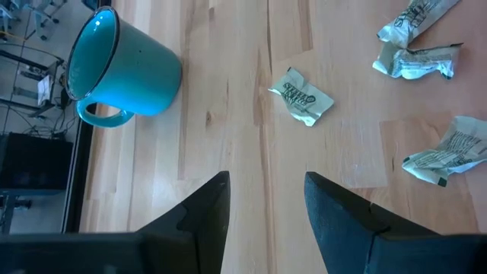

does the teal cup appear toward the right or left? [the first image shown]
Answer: left
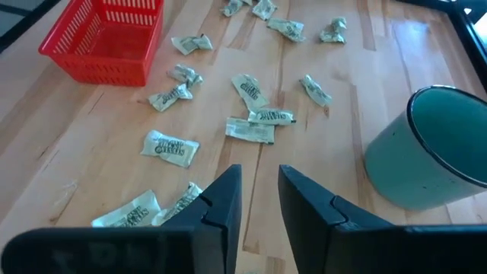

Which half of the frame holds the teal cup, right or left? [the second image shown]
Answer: right
